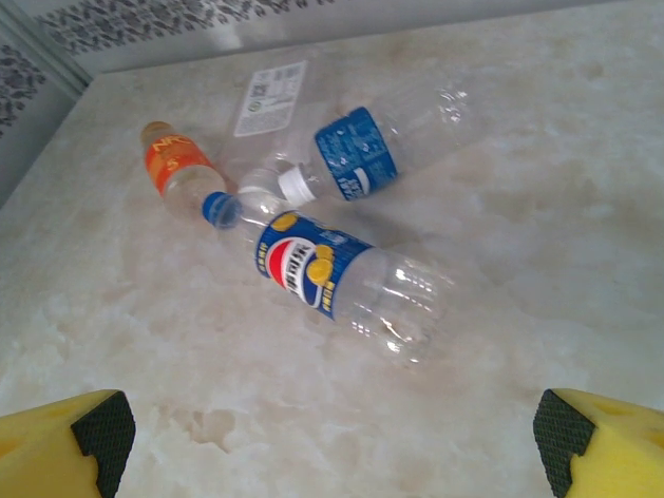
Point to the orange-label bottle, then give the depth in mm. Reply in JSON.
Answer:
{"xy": [174, 169], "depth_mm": 371}

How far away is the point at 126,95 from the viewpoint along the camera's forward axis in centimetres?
62.7

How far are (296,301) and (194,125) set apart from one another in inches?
11.83

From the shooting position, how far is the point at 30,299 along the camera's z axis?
0.471 meters

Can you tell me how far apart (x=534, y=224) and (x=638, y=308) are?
0.263 feet

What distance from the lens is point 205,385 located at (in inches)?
12.80

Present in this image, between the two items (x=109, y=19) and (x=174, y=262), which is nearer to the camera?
(x=174, y=262)

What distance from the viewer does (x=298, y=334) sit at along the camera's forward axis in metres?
0.316

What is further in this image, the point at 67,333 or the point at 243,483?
the point at 67,333

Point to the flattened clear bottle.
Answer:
(274,101)

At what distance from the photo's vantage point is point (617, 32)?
13.29 inches

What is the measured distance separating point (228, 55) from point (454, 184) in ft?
1.355

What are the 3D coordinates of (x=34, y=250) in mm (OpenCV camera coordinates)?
(-374, 2, 517)

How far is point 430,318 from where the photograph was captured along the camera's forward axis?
24.2cm

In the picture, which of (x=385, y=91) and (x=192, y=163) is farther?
(x=385, y=91)

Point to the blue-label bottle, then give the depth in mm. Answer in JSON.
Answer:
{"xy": [364, 153], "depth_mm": 306}

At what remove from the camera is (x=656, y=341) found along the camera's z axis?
0.746 feet

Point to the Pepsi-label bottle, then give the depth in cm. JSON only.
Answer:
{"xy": [333, 282], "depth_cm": 25.7}

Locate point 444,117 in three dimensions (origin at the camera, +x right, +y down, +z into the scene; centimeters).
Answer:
(8.5, -9.9, 31.4)

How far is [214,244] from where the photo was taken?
0.398m

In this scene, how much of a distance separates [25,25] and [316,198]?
63.3 centimetres
